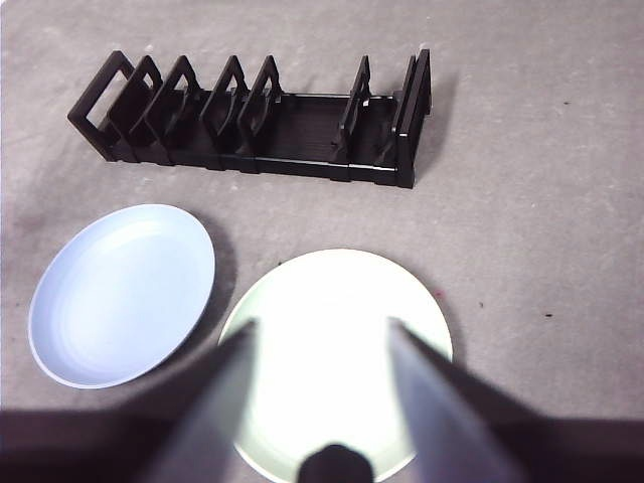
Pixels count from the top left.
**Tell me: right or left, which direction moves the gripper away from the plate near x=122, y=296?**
Right

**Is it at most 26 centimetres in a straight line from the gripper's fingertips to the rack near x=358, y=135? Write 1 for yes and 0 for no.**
0

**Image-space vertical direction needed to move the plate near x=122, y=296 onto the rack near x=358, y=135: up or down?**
Up

